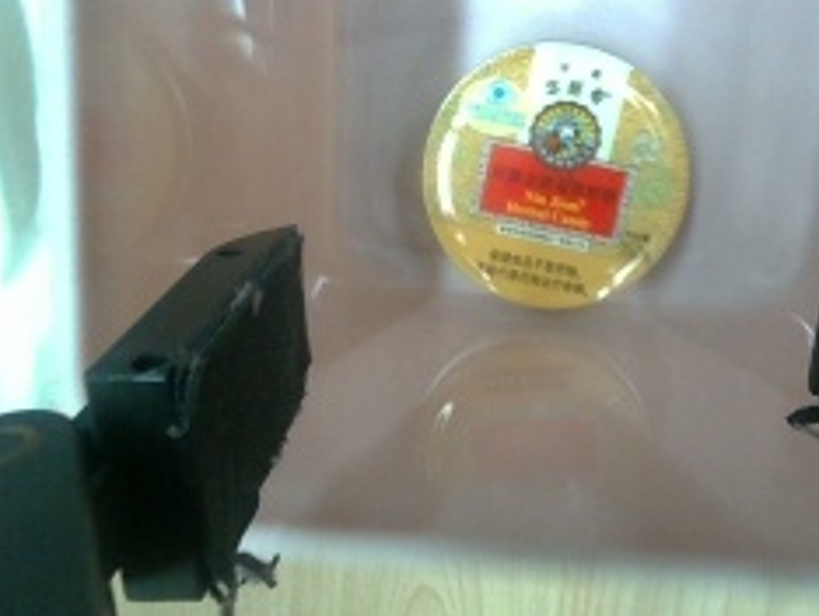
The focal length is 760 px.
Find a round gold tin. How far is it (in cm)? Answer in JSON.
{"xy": [558, 173], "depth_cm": 20.3}
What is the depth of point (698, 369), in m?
0.229
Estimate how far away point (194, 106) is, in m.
0.225
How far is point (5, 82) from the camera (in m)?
0.232
